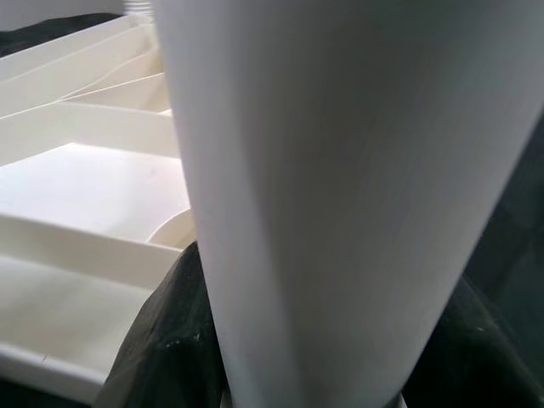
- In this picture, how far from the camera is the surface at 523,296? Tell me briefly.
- About 17.9 cm.
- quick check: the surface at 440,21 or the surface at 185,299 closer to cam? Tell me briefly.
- Closer: the surface at 440,21
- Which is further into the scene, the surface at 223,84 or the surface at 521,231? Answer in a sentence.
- It would be the surface at 521,231.
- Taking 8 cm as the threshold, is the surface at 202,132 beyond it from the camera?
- Nope.
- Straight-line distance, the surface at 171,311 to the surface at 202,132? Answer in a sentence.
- It's about 3.2 cm.
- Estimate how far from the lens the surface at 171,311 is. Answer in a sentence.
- I'd estimate 6.0 cm.
